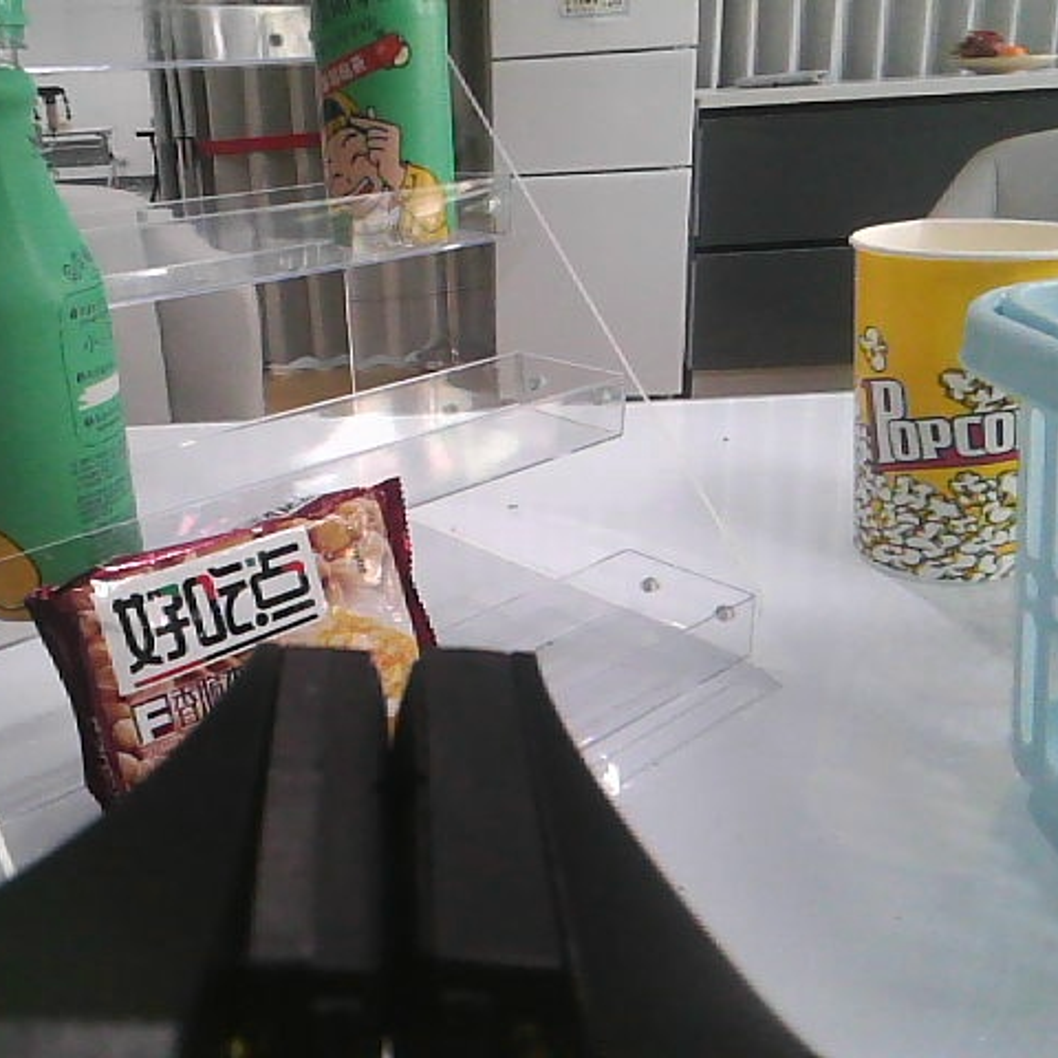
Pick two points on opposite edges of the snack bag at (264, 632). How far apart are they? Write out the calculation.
Real size ≈ 13.2 cm
Opposite edges: (71, 696), (412, 584)
Size in the image = √((412 - 71)² + (696 - 584)²) = 359 px
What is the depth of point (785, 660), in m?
0.519
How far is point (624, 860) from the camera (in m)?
0.082
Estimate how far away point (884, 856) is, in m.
0.388
